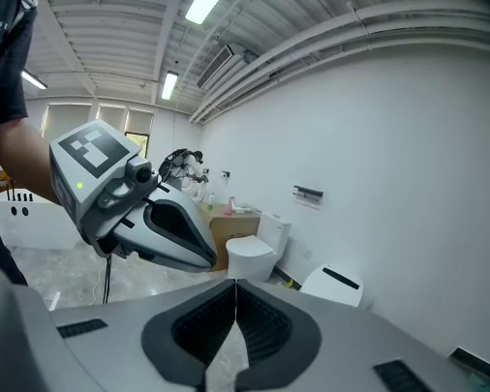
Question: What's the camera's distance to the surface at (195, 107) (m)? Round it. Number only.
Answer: 3.99

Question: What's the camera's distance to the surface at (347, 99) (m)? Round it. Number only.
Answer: 1.15

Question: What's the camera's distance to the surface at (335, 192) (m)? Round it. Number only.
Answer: 1.25

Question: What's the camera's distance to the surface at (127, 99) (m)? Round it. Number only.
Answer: 2.99

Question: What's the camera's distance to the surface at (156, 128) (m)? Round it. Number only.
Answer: 3.83

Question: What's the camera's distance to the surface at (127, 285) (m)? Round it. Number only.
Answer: 0.97

